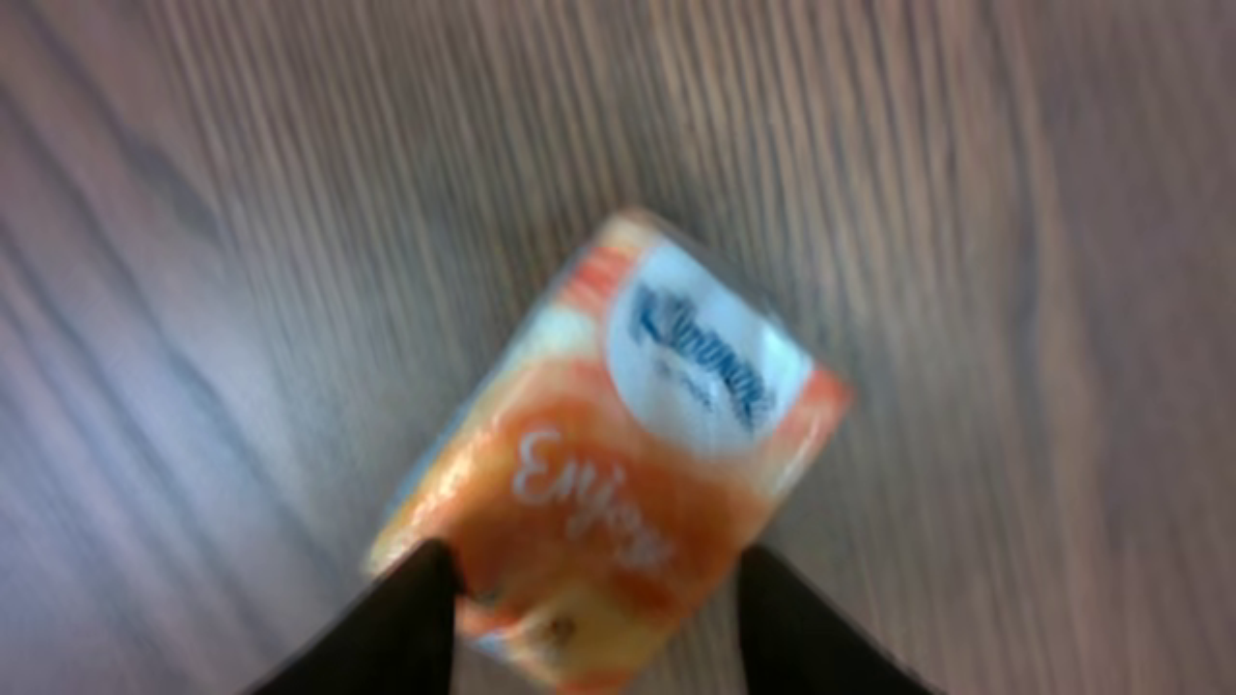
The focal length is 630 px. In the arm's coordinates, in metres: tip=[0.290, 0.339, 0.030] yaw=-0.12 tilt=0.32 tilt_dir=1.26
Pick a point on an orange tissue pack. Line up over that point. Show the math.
Orange tissue pack: at (618, 454)
Going straight down, the gripper lands at: (610, 567)
Error right in the picture ≈ 0.001 m
Error up in the picture ≈ 0.018 m
Picture right, in the arm's axes = (cos(yaw), sin(yaw)) = (cos(-0.12), sin(-0.12)) = (0.993, -0.120)
Picture up, in the arm's axes = (-sin(yaw), cos(yaw)) = (0.120, 0.993)
Move = error right · picture right + error up · picture up = 0.001 · (0.993, -0.120) + 0.018 · (0.120, 0.993) = (0.003, 0.018) m
New position = tip + move = (0.290, 0.339) + (0.003, 0.018) = (0.293, 0.357) m
Distance to move = √(0.003² + 0.018²) = 0.018 m
Lined up to begin with (within 0.02 m)? 0.018 < 0.02, so yes
